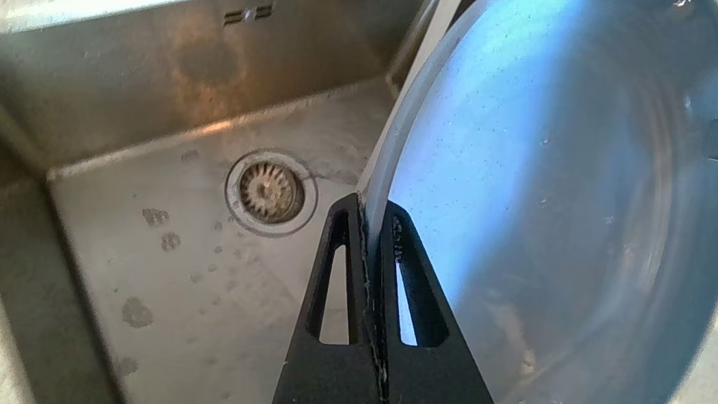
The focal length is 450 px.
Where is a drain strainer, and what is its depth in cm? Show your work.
Location: (271, 184)
Endpoints: (225, 193), (316, 193)
Apparent size = 316 − 225 = 91 px
Physical size ≈ 11.8 cm
Distance from the camera = focal length × physical size ÷ apparent size = 450 × 11.8 ÷ 91 = 58.4 cm
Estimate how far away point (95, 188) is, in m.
0.525
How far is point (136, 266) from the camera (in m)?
0.508
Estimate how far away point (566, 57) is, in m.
0.166
